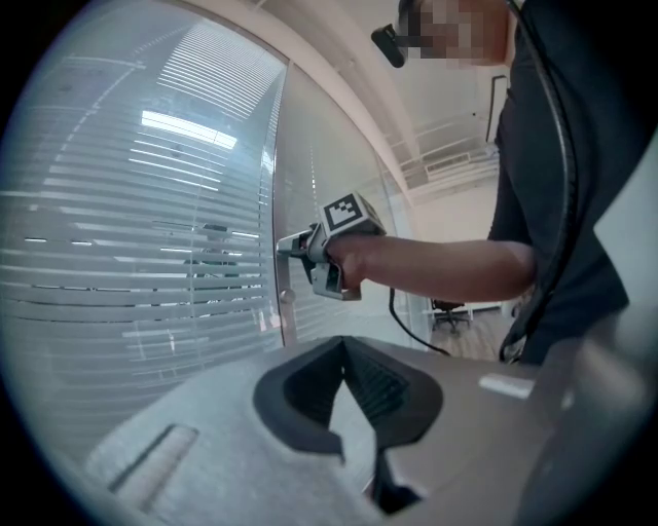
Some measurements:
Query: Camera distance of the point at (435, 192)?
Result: 2.67 metres.
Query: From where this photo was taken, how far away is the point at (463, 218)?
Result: 2.45 metres.
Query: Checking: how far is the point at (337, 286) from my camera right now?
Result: 0.22 metres.
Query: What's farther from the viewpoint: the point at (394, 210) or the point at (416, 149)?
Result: The point at (416, 149).
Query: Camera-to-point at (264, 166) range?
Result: 0.34 metres.
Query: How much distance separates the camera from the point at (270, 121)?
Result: 0.37 metres.
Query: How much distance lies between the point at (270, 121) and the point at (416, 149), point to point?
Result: 2.93 metres.
